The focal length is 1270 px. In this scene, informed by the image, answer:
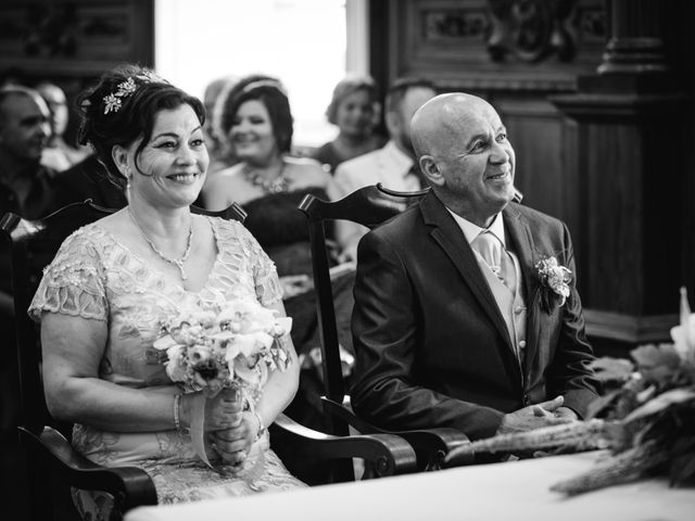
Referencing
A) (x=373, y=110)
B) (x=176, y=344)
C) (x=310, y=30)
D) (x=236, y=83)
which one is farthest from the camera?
(x=310, y=30)

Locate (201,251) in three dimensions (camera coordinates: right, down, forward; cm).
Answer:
(-35, -2, 306)

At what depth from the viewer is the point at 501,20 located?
7.03m

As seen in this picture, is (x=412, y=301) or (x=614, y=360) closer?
(x=614, y=360)

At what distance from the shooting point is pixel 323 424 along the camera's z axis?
431 cm

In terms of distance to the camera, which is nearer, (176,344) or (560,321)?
(176,344)

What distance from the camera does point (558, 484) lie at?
82.5 inches

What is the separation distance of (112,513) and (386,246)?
0.89m

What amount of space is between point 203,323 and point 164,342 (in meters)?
0.10

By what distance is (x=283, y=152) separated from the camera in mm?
5281

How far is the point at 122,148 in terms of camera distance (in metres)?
2.99

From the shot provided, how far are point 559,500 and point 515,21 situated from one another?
16.9 ft

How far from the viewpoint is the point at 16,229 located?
2873mm

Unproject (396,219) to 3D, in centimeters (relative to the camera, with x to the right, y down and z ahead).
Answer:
(12, -10, 306)

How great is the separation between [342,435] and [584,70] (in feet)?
12.7

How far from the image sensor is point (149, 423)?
2.81 metres

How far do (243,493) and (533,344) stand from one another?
77cm

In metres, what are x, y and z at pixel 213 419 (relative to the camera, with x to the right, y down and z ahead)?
(-0.29, 0.34, 2.73)

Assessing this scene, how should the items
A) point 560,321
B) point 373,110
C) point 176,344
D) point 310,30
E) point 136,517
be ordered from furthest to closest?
point 310,30
point 373,110
point 560,321
point 176,344
point 136,517

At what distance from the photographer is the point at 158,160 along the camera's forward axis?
115 inches

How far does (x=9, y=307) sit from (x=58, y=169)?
1.61 metres

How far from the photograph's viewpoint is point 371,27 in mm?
8117

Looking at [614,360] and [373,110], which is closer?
[614,360]
